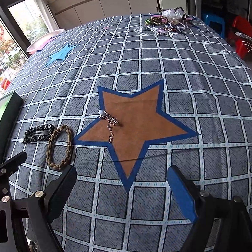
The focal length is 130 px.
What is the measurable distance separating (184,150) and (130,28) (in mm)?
386

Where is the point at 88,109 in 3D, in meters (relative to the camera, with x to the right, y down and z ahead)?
(-0.056, -0.025, 0.191)

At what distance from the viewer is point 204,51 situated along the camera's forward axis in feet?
0.745

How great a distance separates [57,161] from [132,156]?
0.104 metres

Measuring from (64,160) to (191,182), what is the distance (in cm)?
14.6

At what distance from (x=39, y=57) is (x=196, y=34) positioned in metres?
0.566

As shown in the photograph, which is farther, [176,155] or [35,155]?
[35,155]

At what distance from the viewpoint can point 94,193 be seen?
0.435 feet

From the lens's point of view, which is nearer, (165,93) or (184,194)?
(184,194)

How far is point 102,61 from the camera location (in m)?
0.250

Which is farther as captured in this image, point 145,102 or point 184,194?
point 145,102

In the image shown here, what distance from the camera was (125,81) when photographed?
20.6cm

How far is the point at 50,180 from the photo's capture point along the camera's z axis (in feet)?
0.481

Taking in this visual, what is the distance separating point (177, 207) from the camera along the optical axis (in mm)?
111

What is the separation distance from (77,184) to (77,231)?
0.204 feet

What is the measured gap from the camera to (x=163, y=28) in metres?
0.299

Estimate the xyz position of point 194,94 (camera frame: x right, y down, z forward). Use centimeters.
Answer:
(10.2, -4.8, 17.2)

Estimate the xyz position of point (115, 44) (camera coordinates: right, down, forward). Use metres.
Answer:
(-0.025, -0.207, 0.281)

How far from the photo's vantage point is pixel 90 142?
16.5cm

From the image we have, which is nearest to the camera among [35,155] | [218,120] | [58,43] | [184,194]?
[184,194]

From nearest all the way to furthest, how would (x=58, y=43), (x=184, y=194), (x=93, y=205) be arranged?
(x=184, y=194)
(x=93, y=205)
(x=58, y=43)

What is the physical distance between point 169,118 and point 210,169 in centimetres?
8.3

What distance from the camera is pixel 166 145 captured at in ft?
0.477
